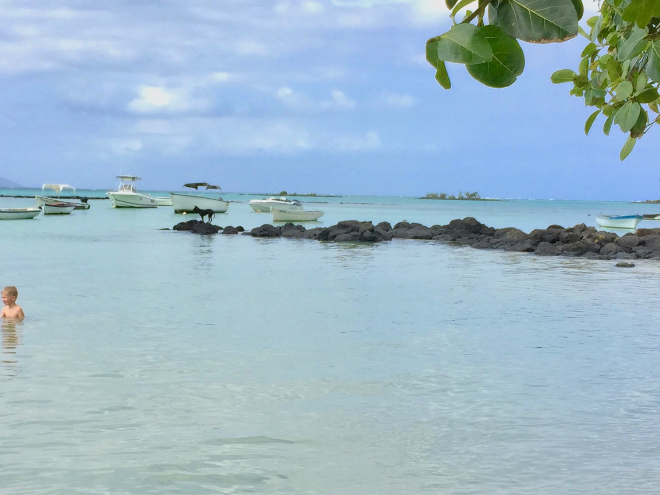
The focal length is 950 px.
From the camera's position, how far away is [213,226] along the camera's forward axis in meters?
49.3

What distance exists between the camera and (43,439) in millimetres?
8190

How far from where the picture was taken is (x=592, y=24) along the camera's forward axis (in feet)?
21.5

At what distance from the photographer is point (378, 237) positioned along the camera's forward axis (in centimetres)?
4660

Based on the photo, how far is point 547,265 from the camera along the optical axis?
109 ft

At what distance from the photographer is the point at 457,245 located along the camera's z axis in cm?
4443

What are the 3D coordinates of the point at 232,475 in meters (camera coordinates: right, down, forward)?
(-0.78, 1.81, 7.44)

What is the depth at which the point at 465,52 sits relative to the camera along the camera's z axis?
204cm

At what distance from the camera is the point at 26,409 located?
369 inches

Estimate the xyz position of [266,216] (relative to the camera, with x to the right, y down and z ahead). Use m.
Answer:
(-5.44, -2.58, 78.86)

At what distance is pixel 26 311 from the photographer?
17.4 meters
